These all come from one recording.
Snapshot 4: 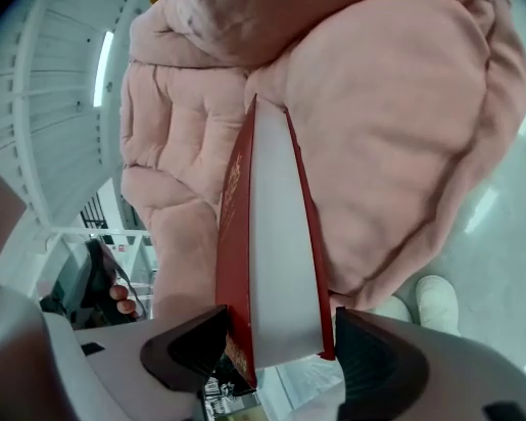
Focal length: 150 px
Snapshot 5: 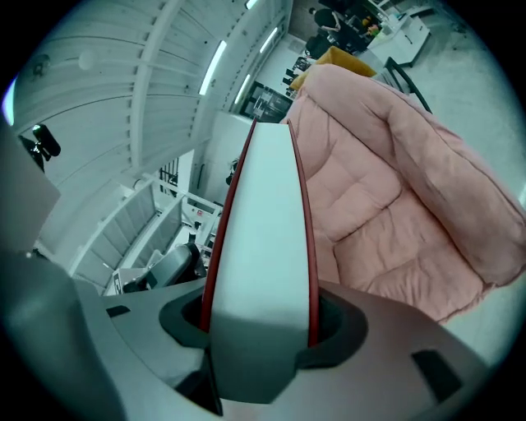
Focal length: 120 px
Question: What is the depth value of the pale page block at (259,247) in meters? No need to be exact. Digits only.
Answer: 0.08

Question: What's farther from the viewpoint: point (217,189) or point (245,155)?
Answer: point (217,189)

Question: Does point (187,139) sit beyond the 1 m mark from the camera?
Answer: Yes

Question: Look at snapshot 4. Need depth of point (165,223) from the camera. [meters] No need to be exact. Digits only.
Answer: 0.42

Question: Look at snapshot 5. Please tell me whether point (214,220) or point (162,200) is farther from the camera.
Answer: point (162,200)

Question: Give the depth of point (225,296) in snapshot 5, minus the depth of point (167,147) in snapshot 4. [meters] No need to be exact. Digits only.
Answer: -0.40

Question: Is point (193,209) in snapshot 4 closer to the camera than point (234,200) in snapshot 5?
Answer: No

